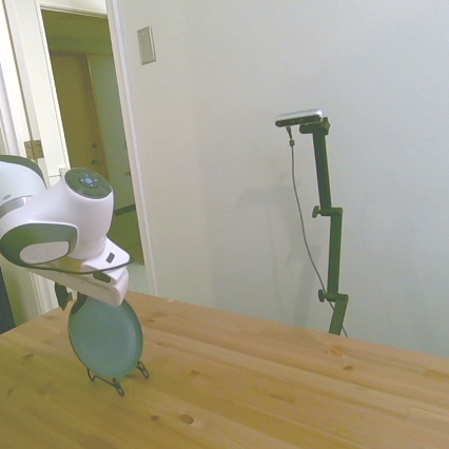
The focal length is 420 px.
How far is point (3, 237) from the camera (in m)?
0.567
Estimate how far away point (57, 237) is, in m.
0.585
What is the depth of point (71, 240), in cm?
60.2
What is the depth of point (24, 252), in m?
0.580
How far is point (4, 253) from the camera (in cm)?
58.1
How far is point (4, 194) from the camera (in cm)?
59.4
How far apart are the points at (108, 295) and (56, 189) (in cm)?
24.2
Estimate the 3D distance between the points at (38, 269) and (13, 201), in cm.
20.6
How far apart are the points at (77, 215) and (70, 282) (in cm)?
20.6
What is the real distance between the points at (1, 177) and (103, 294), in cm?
26.9
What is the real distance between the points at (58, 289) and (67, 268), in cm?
12.7
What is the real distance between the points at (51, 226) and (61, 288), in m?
0.242
